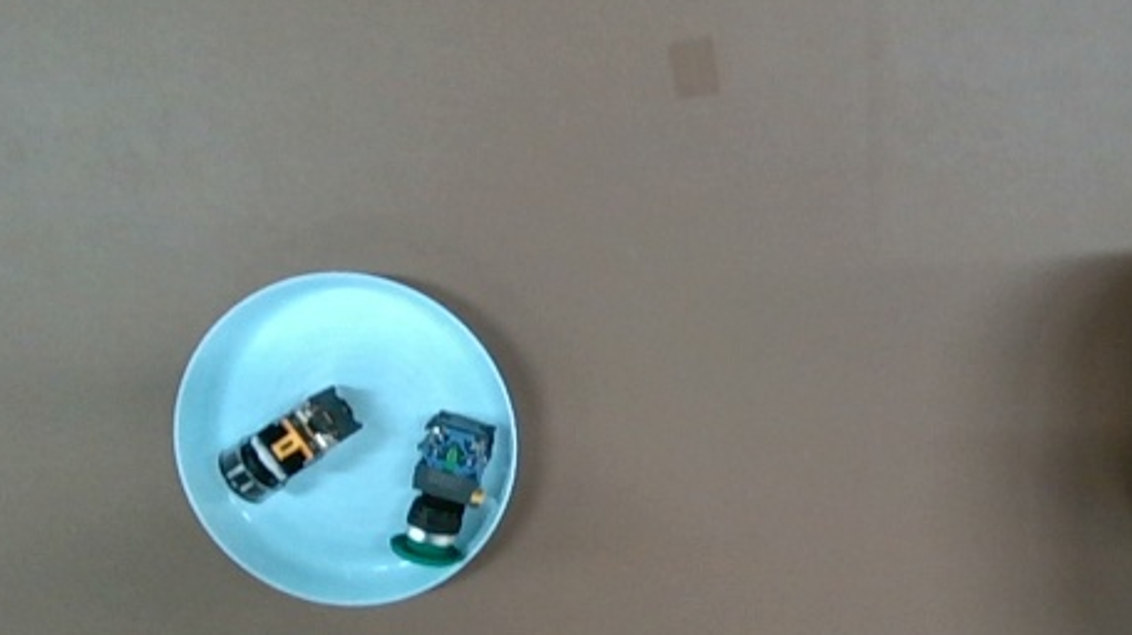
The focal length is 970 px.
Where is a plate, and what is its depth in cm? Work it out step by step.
Location: (373, 338)
Endpoints: (175, 439), (515, 439)
Size in pixels = 515 - 175 = 340 px
Physical size ~ 18.4 cm
Depth = focal length * physical size / size in pixels = 970 * 18.4 / 340 = 52.5 cm
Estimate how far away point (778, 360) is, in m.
0.534
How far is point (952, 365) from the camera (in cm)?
53.5
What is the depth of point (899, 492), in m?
0.545
